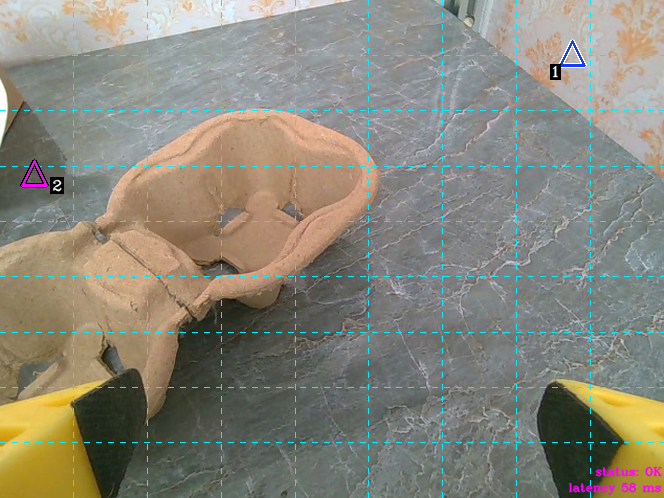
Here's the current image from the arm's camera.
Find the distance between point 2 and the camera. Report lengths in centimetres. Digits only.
26.3
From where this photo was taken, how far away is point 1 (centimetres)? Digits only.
33.6
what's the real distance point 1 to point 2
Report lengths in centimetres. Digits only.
41.5
